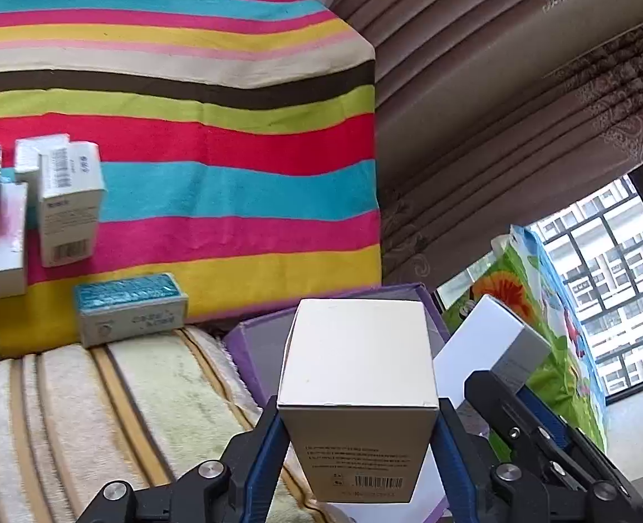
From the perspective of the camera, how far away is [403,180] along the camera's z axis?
1027mm

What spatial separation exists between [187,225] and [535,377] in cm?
60.3

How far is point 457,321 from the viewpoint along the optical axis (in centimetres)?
62.4

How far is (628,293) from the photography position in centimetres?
92.4

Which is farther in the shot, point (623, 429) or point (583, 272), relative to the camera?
point (583, 272)

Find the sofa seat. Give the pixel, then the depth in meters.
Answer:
[86, 430], 0.103 meters

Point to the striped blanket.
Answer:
(197,96)

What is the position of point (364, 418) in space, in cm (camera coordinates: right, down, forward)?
(1.2, 4.6, 9.4)

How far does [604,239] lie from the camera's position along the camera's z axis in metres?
0.998

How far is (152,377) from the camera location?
15.5cm

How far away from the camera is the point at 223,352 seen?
0.776ft

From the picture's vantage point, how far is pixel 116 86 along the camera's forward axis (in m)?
0.287

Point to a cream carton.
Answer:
(358, 369)

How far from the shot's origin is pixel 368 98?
0.422 metres

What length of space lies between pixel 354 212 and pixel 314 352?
0.321 meters

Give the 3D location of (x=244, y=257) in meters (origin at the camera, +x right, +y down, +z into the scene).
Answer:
(-0.067, -0.004, 0.291)

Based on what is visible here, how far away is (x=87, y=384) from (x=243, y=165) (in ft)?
0.909

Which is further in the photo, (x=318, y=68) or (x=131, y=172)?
(x=318, y=68)

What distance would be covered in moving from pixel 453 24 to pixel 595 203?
3.235 ft

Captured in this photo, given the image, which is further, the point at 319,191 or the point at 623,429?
the point at 623,429
